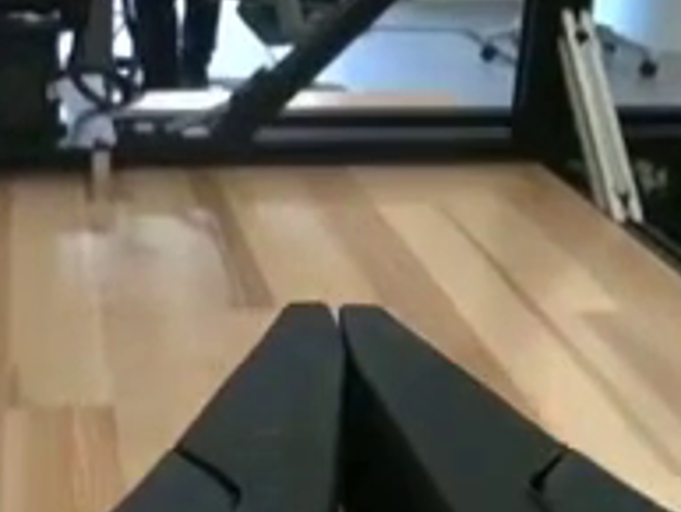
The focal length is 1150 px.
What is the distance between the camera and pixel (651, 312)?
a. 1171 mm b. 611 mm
b. 611 mm
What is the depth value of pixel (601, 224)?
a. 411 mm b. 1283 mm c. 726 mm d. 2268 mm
c. 726 mm
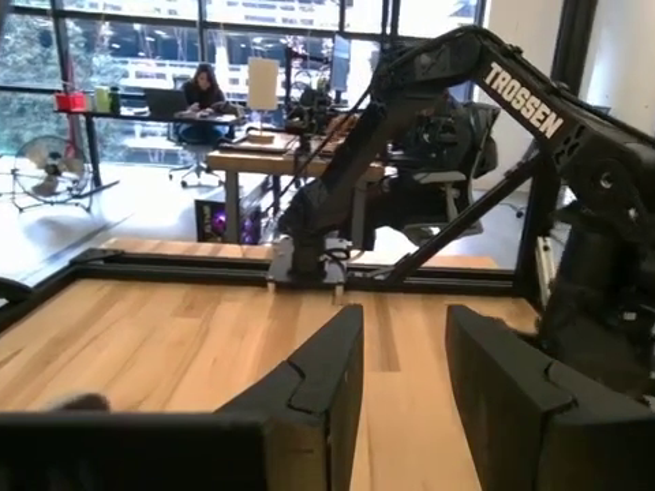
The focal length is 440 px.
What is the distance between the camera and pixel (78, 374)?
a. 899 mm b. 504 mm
b. 504 mm
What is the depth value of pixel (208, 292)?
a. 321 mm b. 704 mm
b. 704 mm
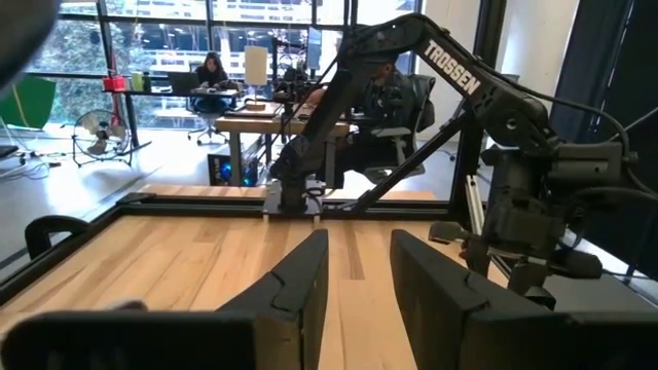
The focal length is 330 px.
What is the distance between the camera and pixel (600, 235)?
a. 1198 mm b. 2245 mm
b. 2245 mm
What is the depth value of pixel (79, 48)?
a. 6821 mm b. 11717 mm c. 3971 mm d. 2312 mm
c. 3971 mm
